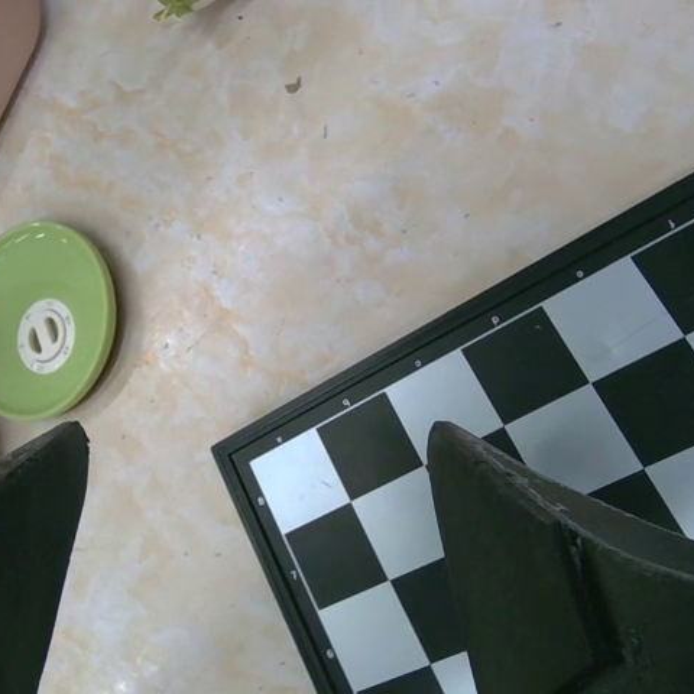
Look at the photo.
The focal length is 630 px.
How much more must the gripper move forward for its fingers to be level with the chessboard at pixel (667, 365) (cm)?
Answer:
6.1 cm
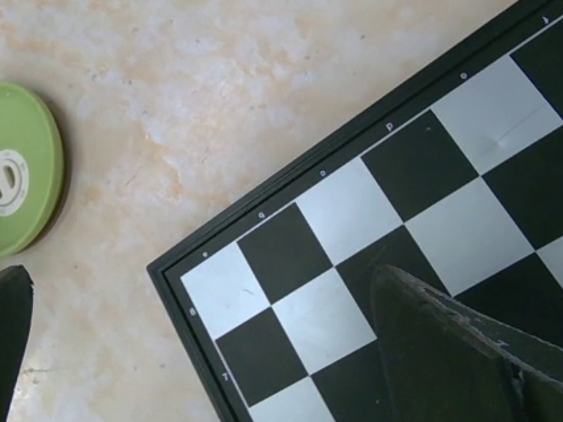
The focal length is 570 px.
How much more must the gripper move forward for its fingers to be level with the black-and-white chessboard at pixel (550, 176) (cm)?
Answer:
6.6 cm
